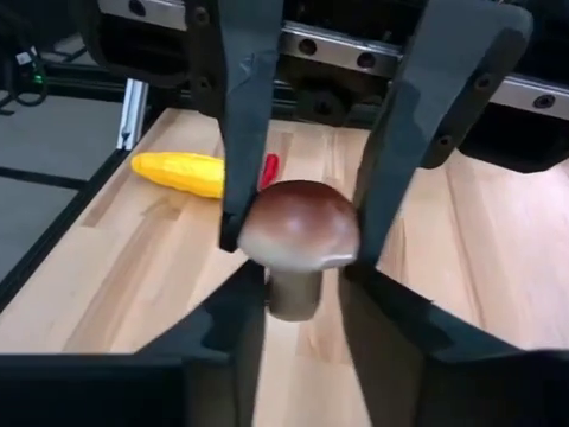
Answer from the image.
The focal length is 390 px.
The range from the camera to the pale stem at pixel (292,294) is 96 mm.
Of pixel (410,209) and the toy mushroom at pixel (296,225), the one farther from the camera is pixel (410,209).
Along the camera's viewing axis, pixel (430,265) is 349 mm out.
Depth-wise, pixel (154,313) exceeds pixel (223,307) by 226 mm.
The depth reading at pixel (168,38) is 146 mm.
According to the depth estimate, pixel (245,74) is 95 mm from the camera.
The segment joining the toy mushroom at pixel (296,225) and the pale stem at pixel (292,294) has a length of 21 mm.
